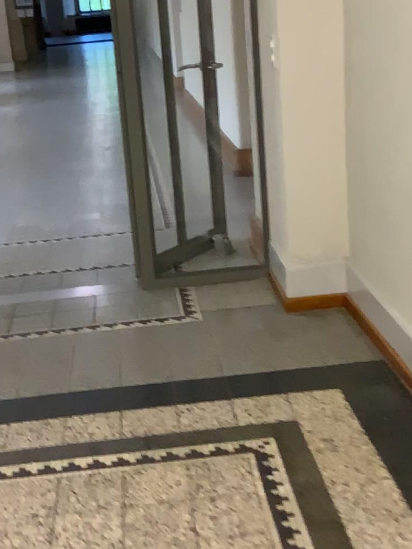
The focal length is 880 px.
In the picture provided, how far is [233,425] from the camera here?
3074 mm

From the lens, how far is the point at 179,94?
4.29 metres

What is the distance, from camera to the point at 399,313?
3369mm

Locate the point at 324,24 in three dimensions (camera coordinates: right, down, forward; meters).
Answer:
(0.51, -1.07, 3.73)

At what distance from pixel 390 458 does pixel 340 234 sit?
4.74ft

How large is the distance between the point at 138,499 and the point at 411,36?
1711 millimetres

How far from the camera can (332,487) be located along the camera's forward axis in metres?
2.67

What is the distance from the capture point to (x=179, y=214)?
4.82 meters

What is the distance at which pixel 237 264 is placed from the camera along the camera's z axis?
4630 millimetres

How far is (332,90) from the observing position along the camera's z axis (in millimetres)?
3833

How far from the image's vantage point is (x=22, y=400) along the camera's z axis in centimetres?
334

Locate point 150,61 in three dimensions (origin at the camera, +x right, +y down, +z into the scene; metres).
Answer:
(-0.27, -1.04, 4.22)

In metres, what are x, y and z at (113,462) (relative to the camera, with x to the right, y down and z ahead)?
(-0.30, 0.60, 2.88)

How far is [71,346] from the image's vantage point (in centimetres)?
382
